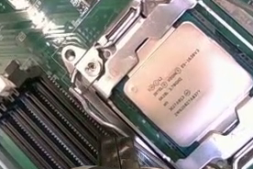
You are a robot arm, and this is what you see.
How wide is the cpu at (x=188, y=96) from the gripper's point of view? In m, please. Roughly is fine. 0.04 meters
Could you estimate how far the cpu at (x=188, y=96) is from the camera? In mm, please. 150 millimeters
